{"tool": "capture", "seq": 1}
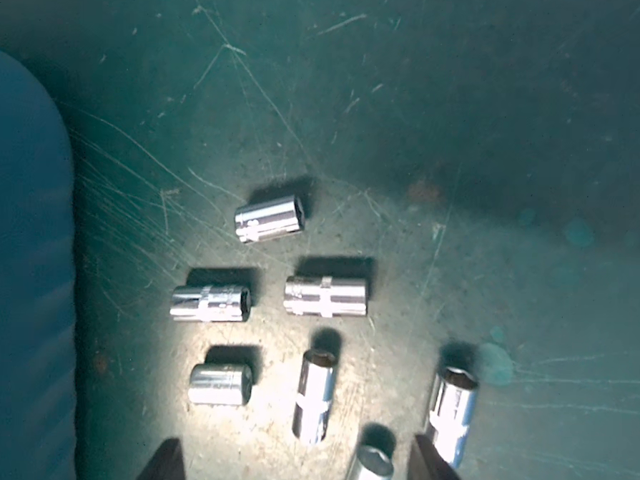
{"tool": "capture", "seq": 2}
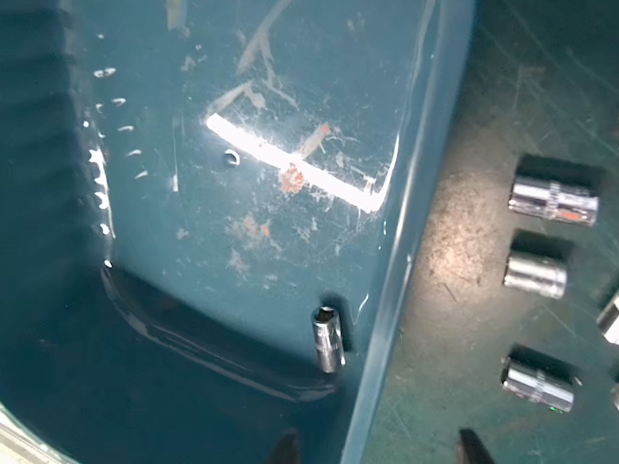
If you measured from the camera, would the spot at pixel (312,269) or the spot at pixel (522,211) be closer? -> The spot at pixel (522,211).
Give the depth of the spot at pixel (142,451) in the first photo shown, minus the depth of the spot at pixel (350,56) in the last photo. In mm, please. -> 39 mm.
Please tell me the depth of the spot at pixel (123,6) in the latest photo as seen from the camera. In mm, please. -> 174 mm.
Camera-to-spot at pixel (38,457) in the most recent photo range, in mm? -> 406 mm.
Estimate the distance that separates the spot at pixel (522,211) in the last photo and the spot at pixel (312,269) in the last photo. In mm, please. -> 88 mm.
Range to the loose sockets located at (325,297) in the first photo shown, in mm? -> 153 mm.
